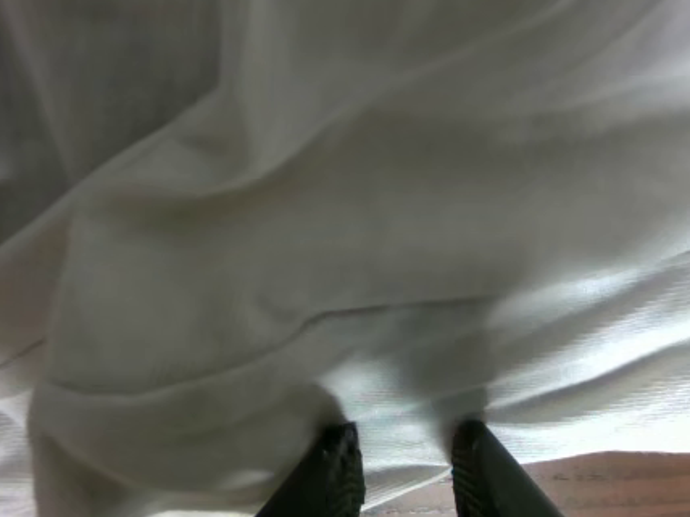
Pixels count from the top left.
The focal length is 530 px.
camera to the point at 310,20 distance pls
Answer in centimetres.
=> 6.5 cm
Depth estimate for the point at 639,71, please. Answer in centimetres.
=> 6.7 cm
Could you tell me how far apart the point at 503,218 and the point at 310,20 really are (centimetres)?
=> 3.8 cm
